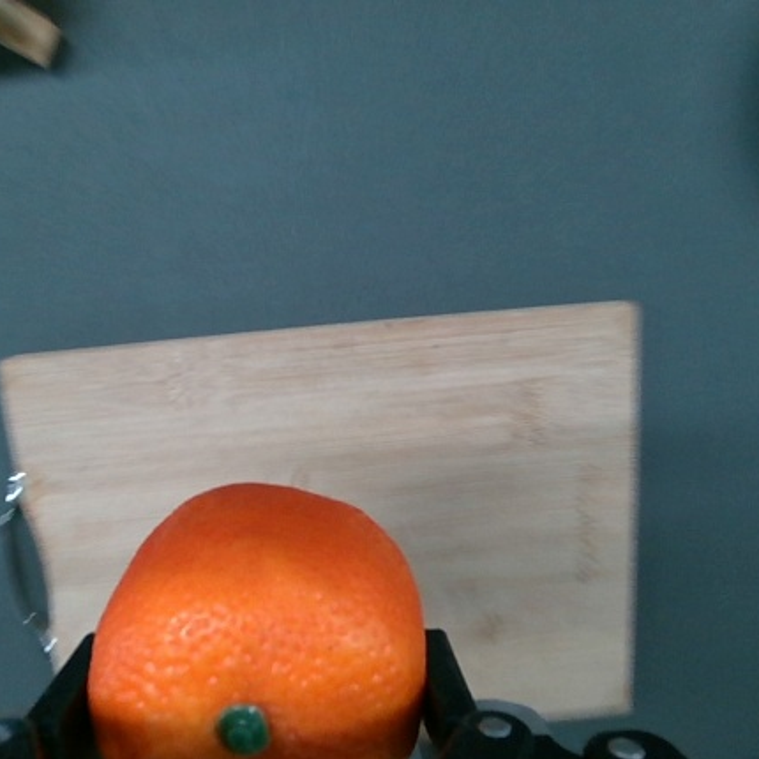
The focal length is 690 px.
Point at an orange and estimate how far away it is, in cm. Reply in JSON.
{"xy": [256, 669], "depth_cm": 11.6}
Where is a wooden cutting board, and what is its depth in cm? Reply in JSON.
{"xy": [475, 431], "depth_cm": 36.3}
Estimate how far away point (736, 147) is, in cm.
34.7
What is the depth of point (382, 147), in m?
0.344
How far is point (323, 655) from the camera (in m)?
0.117
